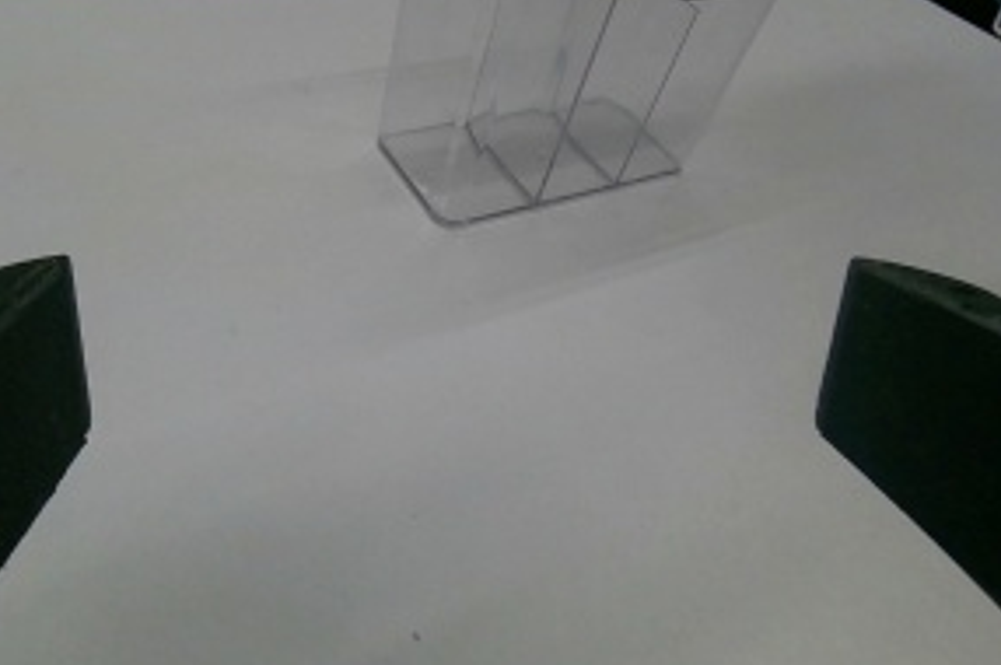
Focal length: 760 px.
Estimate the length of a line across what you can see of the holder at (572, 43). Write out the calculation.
Actual size ~ 13.3 cm
Edges: (392, 55), (745, 49)
Size in the image = sqrt((745 - 392)**2 + (55 - 49)**2) = 353 px
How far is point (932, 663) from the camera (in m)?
0.195
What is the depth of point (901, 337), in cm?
8.4
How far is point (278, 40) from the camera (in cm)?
35.7
